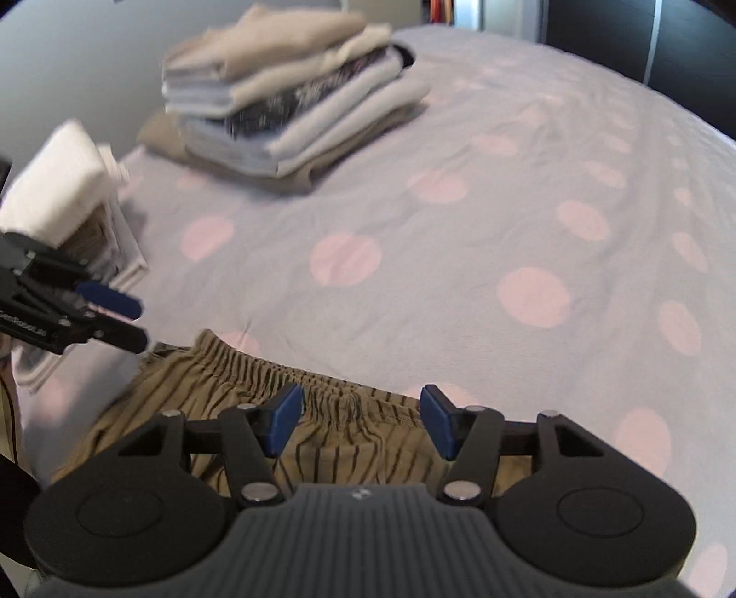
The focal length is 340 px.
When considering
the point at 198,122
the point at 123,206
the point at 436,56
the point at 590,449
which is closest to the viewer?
the point at 590,449

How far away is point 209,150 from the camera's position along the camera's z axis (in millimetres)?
395

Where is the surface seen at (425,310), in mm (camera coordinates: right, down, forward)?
(51, -11, 275)

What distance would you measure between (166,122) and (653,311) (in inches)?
31.71

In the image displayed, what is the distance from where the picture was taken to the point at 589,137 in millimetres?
402

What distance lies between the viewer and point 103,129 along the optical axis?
0.836 metres

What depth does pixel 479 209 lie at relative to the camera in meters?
0.330

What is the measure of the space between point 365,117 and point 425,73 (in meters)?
0.343

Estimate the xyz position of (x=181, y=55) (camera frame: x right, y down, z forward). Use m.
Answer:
(-0.224, -0.330, 0.281)

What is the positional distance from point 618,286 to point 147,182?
68.7 centimetres

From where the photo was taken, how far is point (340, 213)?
34.8 centimetres

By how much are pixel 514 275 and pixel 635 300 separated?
0.131 m

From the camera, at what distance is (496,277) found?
284 mm

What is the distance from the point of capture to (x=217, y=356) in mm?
221

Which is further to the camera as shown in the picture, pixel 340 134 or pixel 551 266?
pixel 340 134

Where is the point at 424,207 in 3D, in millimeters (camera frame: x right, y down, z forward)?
(64, -120, 339)

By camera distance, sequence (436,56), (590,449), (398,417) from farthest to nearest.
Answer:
(436,56) > (398,417) > (590,449)

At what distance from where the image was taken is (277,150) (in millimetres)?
320

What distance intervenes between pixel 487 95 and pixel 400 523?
0.668m

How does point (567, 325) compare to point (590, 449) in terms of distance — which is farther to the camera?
point (567, 325)

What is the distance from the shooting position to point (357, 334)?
0.892ft

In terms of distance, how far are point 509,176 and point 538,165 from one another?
0.059m

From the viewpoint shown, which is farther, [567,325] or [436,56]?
[436,56]
